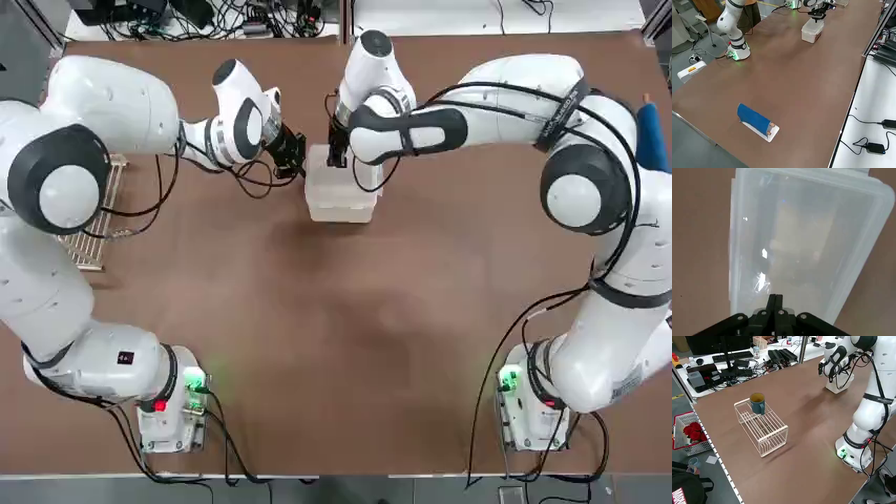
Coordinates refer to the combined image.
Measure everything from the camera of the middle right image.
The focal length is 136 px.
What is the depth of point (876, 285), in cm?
31.2
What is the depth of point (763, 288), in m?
0.301
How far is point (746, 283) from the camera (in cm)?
29.8
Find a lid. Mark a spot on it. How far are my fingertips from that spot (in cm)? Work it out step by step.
Where the fingertips would meet: pixel (776, 300), depth: about 15.6 cm
Lid: pixel (805, 238), depth: about 25.4 cm
Ahead = object depth - fingertip depth = 25.4 - 15.6 = 9.8 cm
Right of the fingertips: about 4.7 cm
Down from the fingertips: about -8.2 cm
Straight-line distance = sqrt(ahead^2 + right^2 + down^2) = sqrt(9.8^2 + 4.7^2 + (-8.2)^2) = 13.6 cm
